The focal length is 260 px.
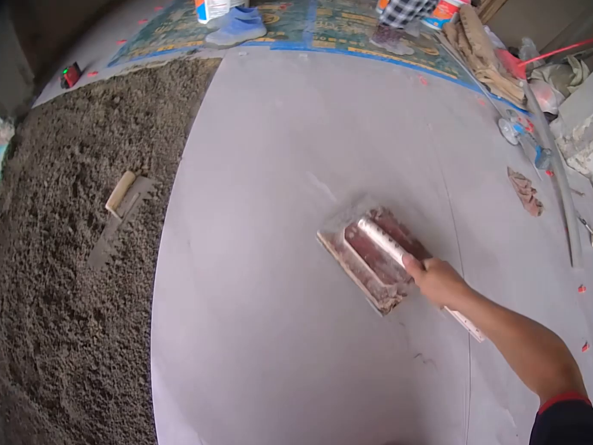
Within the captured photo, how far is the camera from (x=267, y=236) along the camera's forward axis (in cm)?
57.1

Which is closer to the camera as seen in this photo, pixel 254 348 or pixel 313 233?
pixel 254 348

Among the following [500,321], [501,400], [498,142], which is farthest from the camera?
[498,142]

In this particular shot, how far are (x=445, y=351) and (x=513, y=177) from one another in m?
0.687

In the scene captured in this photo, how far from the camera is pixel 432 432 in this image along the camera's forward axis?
405 millimetres

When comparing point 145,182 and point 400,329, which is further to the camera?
point 145,182

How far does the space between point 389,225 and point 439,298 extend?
19.9 cm

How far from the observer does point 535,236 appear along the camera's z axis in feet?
2.030

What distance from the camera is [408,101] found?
2.683ft

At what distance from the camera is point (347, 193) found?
642 millimetres

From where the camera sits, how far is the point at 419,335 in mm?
503

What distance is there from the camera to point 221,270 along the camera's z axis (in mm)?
542

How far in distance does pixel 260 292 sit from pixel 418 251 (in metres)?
0.334

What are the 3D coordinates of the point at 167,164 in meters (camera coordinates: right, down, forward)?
(-0.356, -0.163, 0.651)

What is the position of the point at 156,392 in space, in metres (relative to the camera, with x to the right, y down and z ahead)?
(-0.315, 0.351, 0.420)

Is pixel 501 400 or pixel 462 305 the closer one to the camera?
pixel 462 305

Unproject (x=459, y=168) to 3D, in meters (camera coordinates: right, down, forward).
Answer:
(0.513, -0.185, 0.713)

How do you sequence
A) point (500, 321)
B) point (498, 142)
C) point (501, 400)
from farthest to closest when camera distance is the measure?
1. point (498, 142)
2. point (501, 400)
3. point (500, 321)

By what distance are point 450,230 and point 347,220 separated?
1.020 feet

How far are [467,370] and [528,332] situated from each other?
0.978 feet

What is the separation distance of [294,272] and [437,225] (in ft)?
1.288

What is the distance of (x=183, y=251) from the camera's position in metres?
0.555

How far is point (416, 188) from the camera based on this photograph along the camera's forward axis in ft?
2.191
